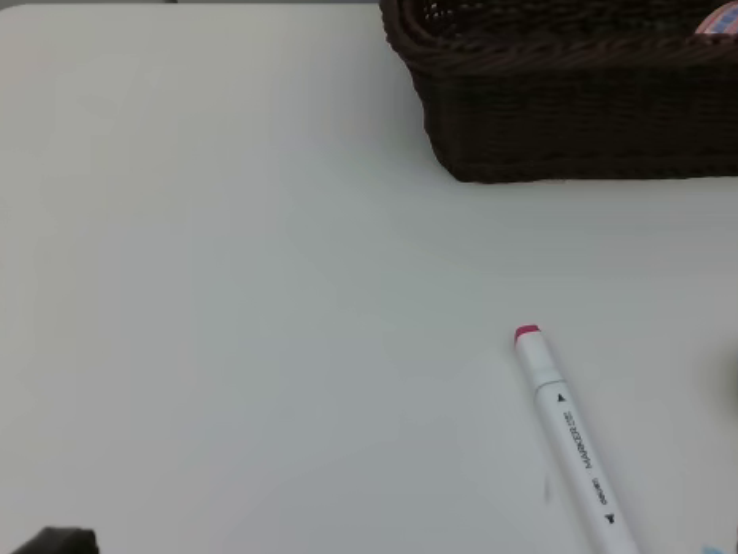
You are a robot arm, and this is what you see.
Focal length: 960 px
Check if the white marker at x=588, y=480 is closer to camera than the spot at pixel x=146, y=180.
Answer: Yes.
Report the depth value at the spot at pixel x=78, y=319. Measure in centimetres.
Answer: 48.6 centimetres.
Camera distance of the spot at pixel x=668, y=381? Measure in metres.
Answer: 0.453 metres.
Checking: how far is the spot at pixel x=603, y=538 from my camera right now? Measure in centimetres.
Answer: 38.4 centimetres.
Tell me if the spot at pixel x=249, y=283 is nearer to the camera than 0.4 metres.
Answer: No.
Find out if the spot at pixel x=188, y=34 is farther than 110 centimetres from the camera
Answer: No.
